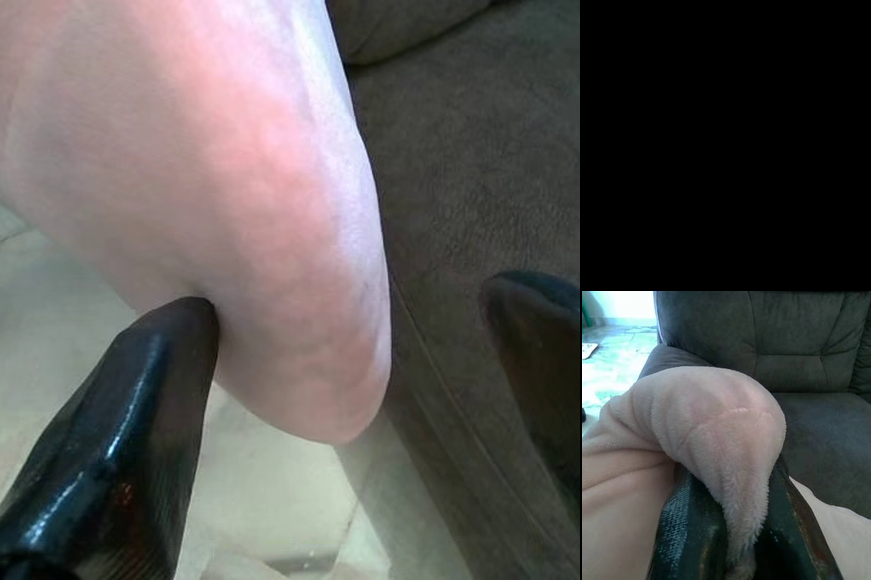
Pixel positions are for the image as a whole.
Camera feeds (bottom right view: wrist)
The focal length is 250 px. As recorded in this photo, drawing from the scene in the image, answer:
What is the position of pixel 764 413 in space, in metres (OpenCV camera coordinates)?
(0.010, -0.006, 0.065)

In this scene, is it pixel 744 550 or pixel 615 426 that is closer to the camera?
pixel 744 550

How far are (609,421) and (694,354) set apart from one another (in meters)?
0.717

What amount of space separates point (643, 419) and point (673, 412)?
0.025m

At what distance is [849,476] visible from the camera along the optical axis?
562mm

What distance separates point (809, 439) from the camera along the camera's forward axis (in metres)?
0.634

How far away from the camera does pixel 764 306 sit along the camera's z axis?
760mm

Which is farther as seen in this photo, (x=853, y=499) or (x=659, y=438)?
(x=853, y=499)

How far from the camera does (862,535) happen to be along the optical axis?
0.131m

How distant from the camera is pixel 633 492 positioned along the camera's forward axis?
0.311 feet

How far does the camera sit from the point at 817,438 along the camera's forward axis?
640mm

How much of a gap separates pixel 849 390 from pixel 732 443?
3.322 ft

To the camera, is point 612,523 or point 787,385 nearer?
point 612,523

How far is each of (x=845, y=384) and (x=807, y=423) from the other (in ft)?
1.130

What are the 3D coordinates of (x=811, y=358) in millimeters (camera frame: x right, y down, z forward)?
(286, -262, 852)

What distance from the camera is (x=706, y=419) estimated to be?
6.1 cm

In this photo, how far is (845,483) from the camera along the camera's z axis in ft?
1.806

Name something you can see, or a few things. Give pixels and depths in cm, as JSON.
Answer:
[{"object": "pillow", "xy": [694, 441], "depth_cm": 6.1}]
